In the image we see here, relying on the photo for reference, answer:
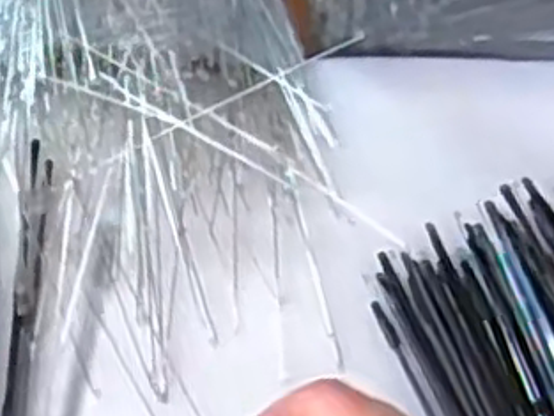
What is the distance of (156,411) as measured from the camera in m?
0.436

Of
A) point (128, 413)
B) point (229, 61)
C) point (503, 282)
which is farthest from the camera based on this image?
point (229, 61)

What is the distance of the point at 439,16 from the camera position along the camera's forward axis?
0.563 m

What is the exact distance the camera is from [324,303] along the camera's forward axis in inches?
18.98

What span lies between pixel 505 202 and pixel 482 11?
0.412ft

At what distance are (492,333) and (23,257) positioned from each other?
20.7 centimetres

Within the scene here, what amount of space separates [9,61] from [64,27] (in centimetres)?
3.4

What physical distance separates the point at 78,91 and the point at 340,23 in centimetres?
15.2

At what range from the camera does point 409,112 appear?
1.844 feet

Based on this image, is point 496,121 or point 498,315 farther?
point 496,121

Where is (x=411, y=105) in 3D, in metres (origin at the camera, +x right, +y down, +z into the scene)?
(0.071, -0.055, 0.566)

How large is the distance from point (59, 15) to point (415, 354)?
240 millimetres

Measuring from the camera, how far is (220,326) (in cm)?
46.6

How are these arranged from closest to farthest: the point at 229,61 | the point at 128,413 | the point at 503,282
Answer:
1. the point at 128,413
2. the point at 503,282
3. the point at 229,61

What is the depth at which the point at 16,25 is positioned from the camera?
51.3cm

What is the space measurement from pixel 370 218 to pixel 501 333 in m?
0.085

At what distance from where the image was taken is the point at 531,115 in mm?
580

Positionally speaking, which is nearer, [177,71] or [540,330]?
[540,330]

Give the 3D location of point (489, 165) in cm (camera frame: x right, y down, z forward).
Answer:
(10.4, -2.2, 53.2)

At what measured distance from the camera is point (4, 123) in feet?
1.619

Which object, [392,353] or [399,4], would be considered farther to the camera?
[399,4]

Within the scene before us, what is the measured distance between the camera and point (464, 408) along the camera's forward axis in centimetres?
45.0

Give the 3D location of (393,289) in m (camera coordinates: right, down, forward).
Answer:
(0.052, 0.036, 0.489)
